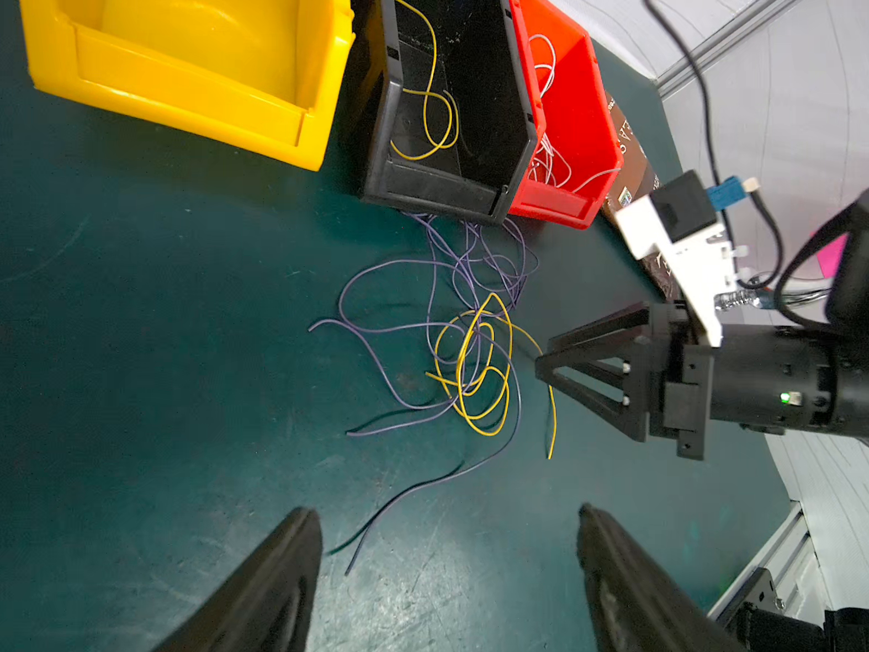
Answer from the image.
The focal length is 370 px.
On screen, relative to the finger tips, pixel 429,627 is lower.
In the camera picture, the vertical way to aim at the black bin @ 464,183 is up.
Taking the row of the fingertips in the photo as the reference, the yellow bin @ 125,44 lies above it.
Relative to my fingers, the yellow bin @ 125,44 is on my left.
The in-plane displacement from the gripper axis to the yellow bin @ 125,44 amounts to 0.14 m left and 0.12 m up.
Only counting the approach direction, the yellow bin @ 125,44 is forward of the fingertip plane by 0.13 m.
